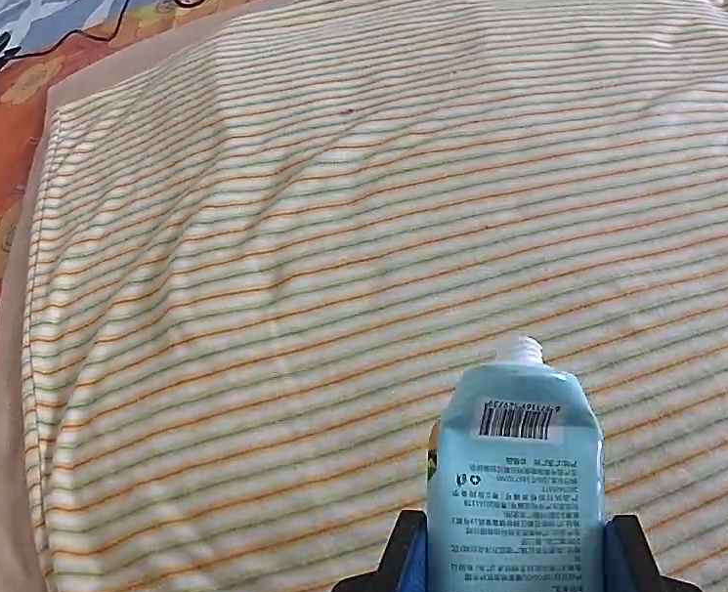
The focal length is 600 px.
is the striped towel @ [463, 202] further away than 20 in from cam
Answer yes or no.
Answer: No.
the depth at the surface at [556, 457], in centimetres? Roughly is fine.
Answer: About 11 cm.
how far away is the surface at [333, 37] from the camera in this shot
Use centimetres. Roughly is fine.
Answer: It's roughly 38 cm from the lens.
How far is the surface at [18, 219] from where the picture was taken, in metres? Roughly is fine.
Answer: The camera is 0.36 m from the surface at [18, 219].
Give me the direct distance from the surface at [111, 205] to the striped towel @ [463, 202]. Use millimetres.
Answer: About 194 mm, straight-line.
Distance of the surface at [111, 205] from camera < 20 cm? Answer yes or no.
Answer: No.
